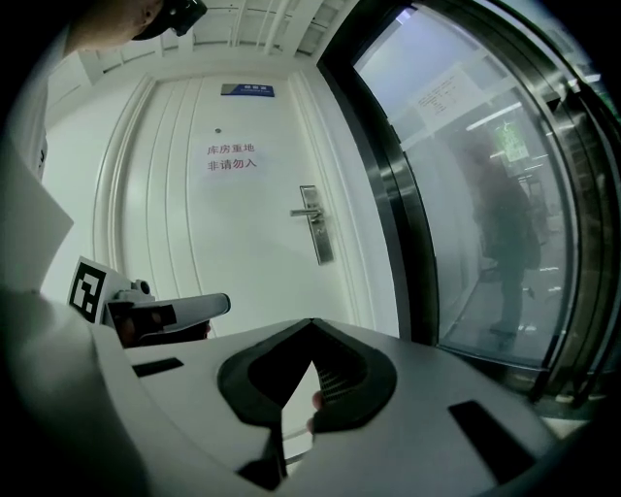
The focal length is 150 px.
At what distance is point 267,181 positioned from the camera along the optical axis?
530mm

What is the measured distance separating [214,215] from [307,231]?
34.6 cm

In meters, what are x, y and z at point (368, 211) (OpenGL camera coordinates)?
(0.270, 0.175, -0.679)

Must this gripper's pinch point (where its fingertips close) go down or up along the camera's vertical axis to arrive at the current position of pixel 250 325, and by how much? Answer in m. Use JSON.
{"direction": "down", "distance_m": 0.226}

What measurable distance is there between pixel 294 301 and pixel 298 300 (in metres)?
0.016

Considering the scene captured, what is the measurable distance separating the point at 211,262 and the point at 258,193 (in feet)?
0.977

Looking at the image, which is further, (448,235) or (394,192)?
(394,192)

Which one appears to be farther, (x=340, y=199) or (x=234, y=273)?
(x=340, y=199)

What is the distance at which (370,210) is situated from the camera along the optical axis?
0.689m

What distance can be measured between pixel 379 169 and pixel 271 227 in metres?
0.614

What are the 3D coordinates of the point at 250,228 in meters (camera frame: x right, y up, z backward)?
(-0.219, 0.065, -0.496)

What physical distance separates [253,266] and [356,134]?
34.32 inches

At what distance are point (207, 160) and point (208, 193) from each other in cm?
14.0

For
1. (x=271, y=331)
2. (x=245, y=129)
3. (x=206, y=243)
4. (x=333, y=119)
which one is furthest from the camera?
(x=333, y=119)

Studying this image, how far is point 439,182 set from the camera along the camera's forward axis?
0.509 m

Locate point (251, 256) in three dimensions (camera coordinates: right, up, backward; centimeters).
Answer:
(-21.2, -3.4, -49.1)

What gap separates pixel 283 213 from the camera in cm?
54.8

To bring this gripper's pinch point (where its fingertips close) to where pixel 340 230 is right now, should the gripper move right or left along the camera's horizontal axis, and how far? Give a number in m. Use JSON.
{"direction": "right", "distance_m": 0.120}

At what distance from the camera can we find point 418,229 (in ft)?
2.132

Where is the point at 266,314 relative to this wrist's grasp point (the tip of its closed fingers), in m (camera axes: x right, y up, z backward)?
(-0.160, -0.189, -0.385)

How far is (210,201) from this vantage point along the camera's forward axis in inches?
17.41

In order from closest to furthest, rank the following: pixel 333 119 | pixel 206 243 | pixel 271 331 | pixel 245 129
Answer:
pixel 271 331 < pixel 206 243 < pixel 245 129 < pixel 333 119

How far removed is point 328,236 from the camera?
0.609 meters

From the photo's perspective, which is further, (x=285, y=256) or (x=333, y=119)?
(x=333, y=119)

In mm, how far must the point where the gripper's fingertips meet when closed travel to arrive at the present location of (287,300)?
454

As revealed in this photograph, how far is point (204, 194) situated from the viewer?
0.434 metres

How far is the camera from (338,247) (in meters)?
0.602
